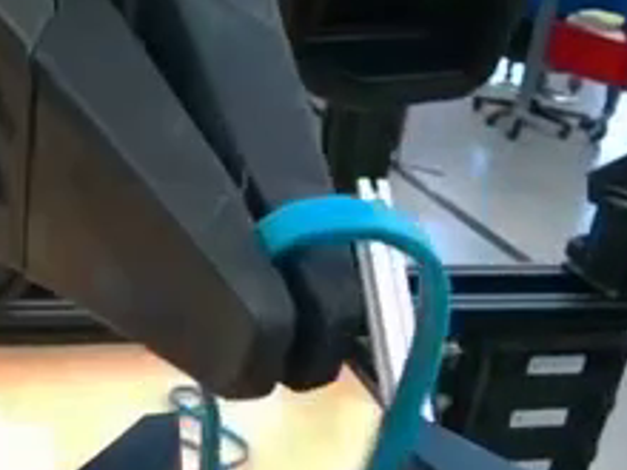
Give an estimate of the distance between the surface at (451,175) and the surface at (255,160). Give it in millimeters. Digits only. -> 3796
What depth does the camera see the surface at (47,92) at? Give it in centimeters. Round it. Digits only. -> 9
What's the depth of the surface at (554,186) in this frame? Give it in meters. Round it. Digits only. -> 3.87
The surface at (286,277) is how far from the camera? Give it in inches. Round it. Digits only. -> 3
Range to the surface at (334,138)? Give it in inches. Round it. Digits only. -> 22
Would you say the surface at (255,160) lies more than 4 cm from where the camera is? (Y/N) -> Y
